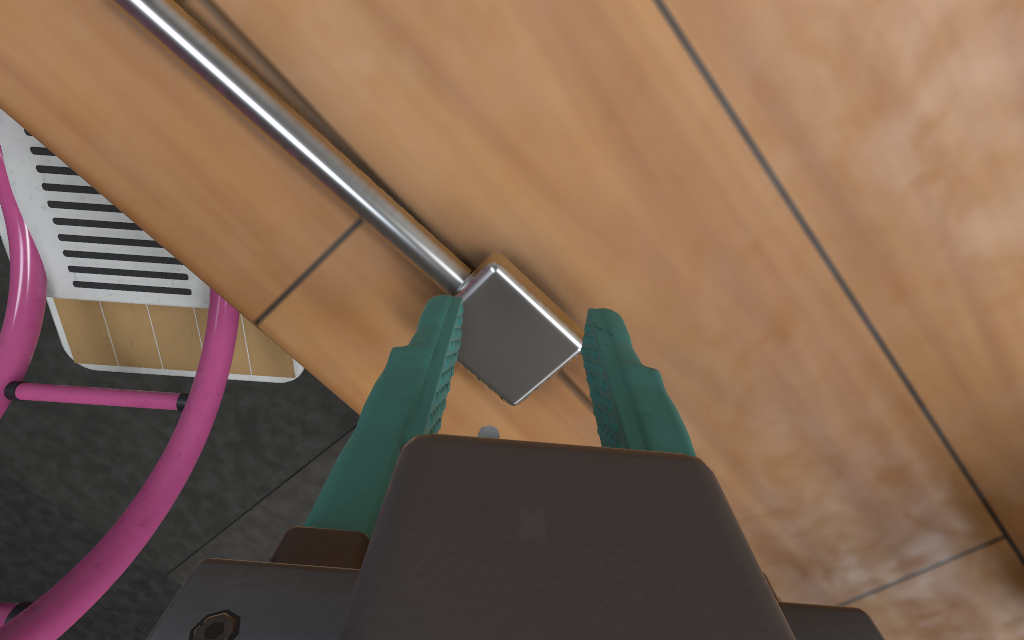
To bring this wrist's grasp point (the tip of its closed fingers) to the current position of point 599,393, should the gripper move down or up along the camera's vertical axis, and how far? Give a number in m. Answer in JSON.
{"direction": "down", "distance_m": 0.018}

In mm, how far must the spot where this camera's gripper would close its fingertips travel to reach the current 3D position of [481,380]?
72

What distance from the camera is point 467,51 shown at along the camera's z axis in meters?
0.20

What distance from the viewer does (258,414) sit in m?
1.33

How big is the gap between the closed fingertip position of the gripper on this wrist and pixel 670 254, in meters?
0.10

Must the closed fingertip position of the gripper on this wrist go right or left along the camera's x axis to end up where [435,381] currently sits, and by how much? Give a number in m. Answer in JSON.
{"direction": "left", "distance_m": 0.022}

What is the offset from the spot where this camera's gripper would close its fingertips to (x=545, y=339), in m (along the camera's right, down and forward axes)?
(0.011, 0.007, 0.053)

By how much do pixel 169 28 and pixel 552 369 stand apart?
20.0 cm

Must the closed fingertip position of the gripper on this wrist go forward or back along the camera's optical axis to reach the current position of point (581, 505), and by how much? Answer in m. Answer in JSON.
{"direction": "back", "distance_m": 0.126}

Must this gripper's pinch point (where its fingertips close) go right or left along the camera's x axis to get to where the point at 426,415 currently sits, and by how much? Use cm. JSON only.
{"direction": "left", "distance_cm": 2.2}

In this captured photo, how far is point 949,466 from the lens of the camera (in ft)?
0.89

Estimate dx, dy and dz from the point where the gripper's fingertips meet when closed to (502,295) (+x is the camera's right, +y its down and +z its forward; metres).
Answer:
(-0.008, -0.012, 0.045)

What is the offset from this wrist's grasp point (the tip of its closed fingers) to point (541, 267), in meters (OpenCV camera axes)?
(0.010, -0.026, 0.066)

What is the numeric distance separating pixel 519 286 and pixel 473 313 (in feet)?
0.08

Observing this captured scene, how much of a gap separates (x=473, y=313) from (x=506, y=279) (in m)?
0.02

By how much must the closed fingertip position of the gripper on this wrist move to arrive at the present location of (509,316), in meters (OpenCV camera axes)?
(-0.005, -0.003, 0.049)

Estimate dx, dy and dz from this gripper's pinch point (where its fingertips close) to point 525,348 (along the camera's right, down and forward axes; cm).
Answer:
(0.2, 1.1, 5.5)

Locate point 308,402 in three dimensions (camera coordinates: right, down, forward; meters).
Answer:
(-0.528, 0.214, 1.303)

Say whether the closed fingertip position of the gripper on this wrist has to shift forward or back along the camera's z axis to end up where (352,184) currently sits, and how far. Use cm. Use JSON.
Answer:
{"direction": "forward", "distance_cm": 3.9}

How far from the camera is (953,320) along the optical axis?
0.24 meters
